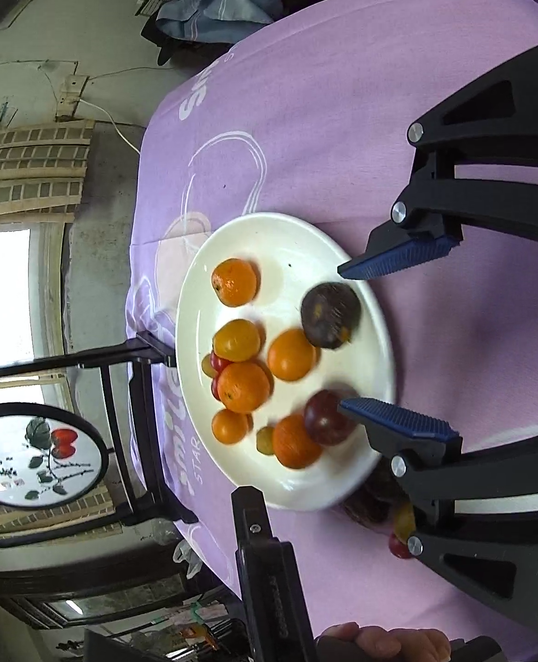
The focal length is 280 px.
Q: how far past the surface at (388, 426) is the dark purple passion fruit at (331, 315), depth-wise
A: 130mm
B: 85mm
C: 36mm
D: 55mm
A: B: 85mm
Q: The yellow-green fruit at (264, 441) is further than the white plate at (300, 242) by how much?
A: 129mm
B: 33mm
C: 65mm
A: B: 33mm
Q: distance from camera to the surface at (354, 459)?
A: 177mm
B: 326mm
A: A: 177mm
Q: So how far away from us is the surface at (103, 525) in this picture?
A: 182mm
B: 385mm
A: B: 385mm
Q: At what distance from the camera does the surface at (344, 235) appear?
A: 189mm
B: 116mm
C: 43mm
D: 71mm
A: A: 189mm
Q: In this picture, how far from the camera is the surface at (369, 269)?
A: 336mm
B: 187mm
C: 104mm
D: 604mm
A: C: 104mm
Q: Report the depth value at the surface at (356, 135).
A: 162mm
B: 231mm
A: A: 162mm
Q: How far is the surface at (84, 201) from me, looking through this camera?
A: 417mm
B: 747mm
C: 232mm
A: B: 747mm
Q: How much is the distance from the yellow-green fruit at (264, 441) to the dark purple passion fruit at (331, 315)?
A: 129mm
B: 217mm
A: A: 129mm
